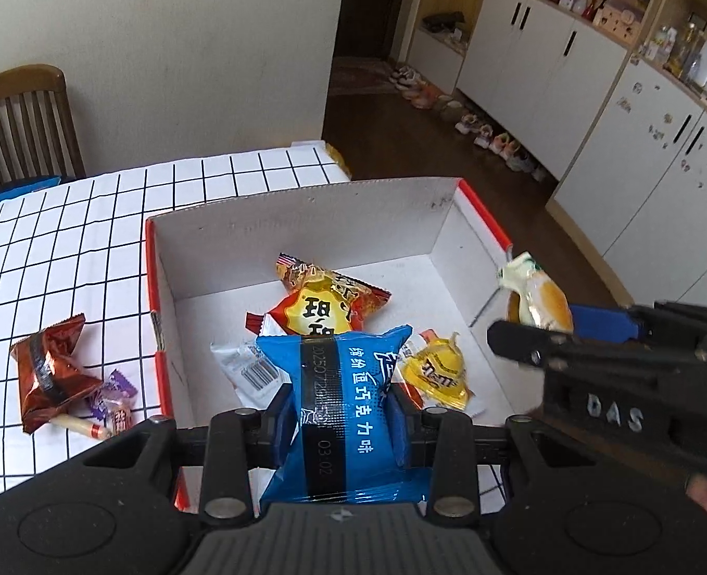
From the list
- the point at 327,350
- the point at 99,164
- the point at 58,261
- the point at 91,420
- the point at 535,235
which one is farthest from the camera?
the point at 535,235

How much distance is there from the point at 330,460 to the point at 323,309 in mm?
176

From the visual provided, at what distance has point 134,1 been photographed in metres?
0.67

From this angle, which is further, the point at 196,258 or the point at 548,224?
the point at 548,224

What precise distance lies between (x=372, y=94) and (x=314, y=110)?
131.8 centimetres

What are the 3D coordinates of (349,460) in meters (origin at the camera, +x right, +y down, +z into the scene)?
(-0.001, 0.055, 0.116)

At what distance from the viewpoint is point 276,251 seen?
1.108 feet

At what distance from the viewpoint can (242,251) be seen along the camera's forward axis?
321 mm

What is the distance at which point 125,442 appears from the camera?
0.08 metres

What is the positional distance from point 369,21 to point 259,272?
280.9 cm

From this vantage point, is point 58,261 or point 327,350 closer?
point 327,350

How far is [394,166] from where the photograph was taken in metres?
1.82

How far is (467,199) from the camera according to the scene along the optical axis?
1.114 ft

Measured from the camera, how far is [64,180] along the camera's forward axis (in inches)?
33.08

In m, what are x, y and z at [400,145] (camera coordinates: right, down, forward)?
(0.249, -0.754, 1.962)

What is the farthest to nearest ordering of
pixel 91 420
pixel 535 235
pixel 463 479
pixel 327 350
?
pixel 535 235 > pixel 91 420 > pixel 327 350 > pixel 463 479

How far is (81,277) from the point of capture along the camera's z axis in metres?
0.33

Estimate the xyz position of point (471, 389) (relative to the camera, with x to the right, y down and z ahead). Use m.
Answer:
(0.108, 0.091, 0.333)

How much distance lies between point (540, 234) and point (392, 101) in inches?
50.18

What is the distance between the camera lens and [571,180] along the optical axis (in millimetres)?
1629

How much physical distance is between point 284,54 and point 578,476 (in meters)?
1.21

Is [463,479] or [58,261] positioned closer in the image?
[463,479]

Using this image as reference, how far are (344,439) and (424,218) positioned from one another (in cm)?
29.1
